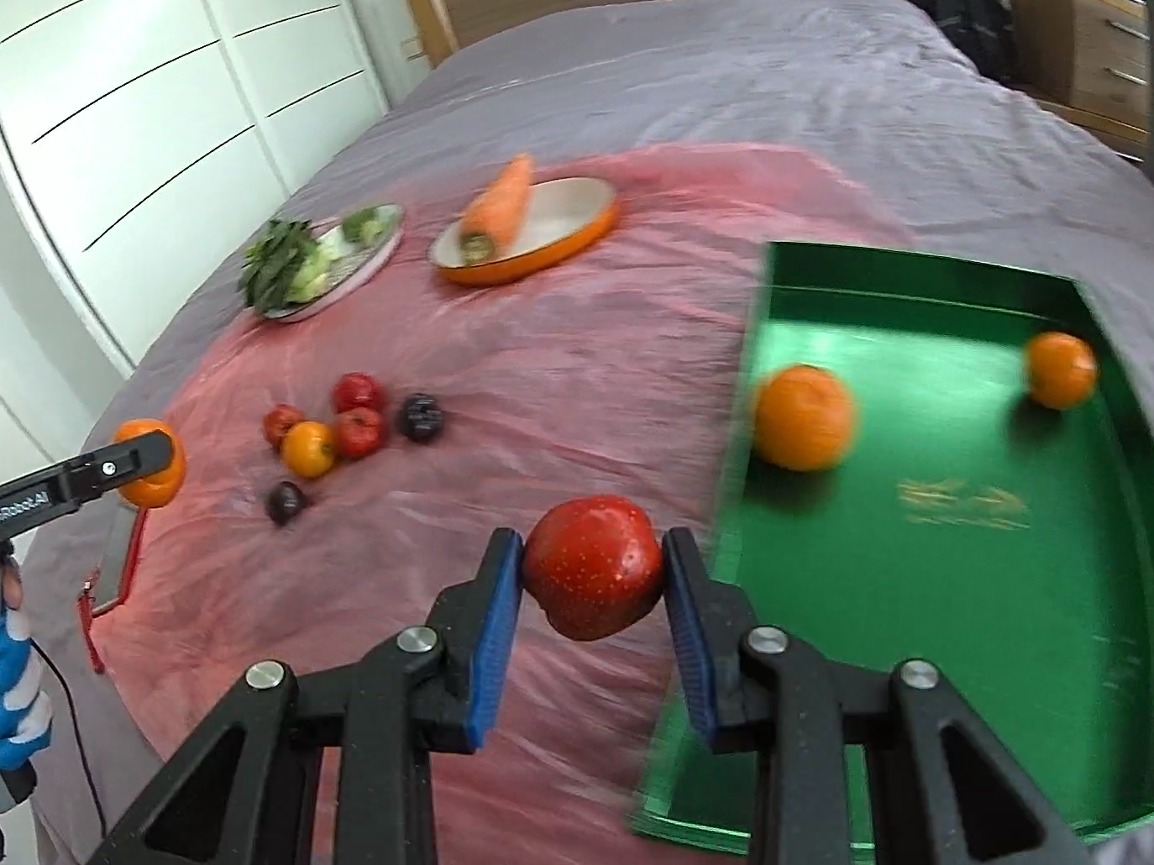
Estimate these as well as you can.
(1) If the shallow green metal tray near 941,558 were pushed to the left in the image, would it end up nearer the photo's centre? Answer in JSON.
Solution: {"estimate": "yes"}
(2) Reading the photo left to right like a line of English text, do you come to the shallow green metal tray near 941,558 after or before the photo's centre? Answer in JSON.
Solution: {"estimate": "after"}
